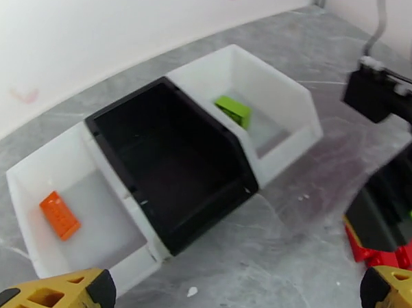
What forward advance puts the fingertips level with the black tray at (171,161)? roughly 0.255 m
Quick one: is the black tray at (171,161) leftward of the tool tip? yes
